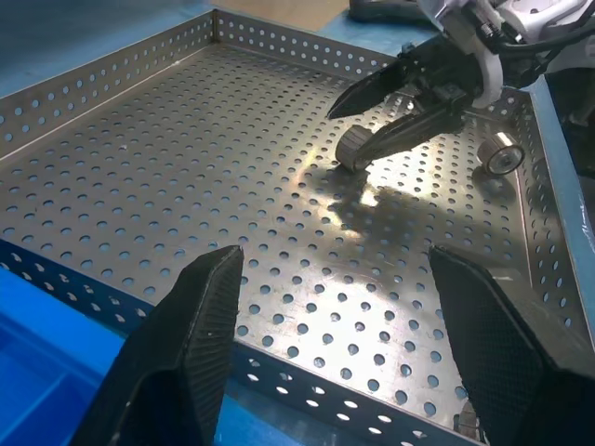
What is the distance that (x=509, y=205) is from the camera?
303mm

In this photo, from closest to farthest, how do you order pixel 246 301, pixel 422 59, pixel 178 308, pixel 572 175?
pixel 178 308 < pixel 246 301 < pixel 422 59 < pixel 572 175

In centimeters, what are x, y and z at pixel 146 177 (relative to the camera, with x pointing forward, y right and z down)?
(26.8, -11.3, -3.5)

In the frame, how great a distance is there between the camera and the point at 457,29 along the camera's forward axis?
23.8 cm

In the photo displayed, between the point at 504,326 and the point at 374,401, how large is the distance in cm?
9.6

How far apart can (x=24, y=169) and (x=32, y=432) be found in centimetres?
20.3

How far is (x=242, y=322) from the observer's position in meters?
0.197

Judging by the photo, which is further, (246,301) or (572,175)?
(572,175)

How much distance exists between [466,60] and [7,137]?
1.106 feet

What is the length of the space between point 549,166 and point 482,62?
12.1 cm

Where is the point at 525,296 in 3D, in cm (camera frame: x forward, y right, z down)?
(7.0, 4.4, 1.4)

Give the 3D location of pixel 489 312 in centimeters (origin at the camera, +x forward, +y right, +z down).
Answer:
(7.3, 3.8, 1.8)

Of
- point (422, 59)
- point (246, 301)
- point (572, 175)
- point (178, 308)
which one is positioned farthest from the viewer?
point (572, 175)

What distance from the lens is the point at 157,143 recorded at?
0.302 meters

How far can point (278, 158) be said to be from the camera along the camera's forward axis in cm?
30.7

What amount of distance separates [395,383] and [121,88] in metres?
0.353

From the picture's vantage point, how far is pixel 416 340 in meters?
0.200

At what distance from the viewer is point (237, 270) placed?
10.0 centimetres

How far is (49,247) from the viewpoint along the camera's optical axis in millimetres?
213

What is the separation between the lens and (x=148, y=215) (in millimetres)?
240

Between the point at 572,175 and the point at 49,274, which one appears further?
the point at 572,175

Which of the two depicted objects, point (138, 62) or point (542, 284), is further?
point (138, 62)

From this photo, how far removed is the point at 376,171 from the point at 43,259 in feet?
0.798
